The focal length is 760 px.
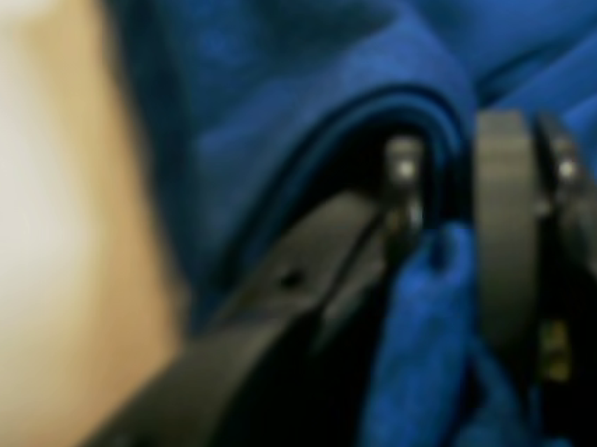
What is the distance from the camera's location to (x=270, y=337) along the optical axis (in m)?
0.079

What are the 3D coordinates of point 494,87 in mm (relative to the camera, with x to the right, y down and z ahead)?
(47, -33, 176)

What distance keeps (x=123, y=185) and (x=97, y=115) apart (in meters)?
0.020

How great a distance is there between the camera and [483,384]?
0.093 meters

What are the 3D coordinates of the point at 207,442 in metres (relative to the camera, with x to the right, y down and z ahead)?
(-0.007, 0.018, 0.066)

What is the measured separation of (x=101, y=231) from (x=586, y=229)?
142 millimetres

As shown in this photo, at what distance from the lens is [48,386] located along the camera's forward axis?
0.653 ft

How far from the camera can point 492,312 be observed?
9.7 centimetres

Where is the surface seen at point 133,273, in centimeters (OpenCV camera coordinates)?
(-3.9, 1.2, 20.2)

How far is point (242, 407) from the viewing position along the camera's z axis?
0.072 meters

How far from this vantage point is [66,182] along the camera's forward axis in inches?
8.18

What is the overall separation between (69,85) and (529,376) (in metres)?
0.155

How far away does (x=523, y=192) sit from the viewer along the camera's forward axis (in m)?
0.101

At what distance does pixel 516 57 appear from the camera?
0.175 metres

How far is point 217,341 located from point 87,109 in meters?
0.144

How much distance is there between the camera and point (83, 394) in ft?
0.649
